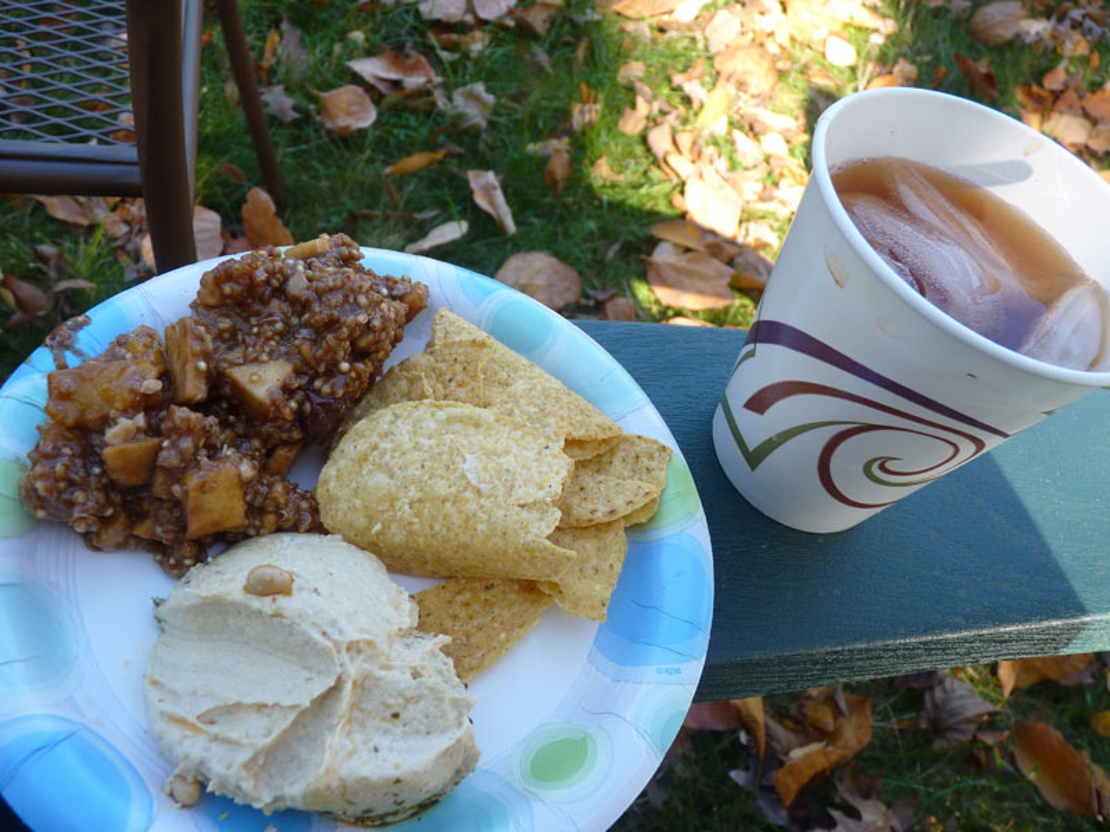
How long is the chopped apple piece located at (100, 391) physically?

The maximum extent of the chopped apple piece located at (100, 391) is roughly 33 millimetres.

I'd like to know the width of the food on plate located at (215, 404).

A grasp on the food on plate located at (215, 404) requires a jaw opening of about 80 millimetres.

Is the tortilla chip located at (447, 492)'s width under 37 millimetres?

no

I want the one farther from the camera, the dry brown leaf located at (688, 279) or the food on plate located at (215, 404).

Between the dry brown leaf located at (688, 279) and the food on plate located at (215, 404), the greater distance from the camera belongs to the dry brown leaf.

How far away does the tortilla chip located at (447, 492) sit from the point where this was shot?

The tortilla chip located at (447, 492) is at a depth of 378 millimetres.

